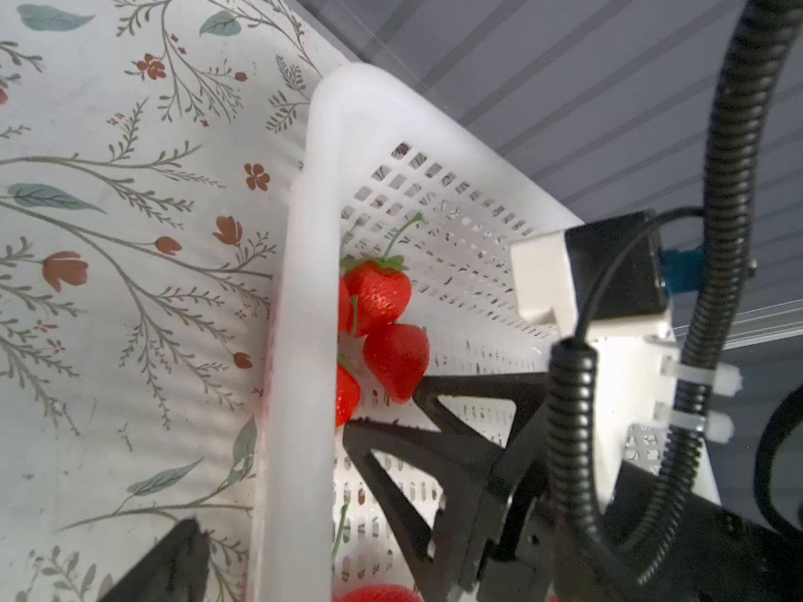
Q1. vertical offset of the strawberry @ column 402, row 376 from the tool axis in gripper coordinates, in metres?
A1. down by 0.051 metres

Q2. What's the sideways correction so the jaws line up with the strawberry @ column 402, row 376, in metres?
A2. right by 0.015 metres

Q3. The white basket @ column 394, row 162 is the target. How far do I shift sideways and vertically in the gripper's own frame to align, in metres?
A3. right by 0.009 metres and up by 0.054 metres

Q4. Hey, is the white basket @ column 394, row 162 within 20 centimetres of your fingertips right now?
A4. yes

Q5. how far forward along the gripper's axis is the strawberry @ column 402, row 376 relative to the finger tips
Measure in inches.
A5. 5.0 inches

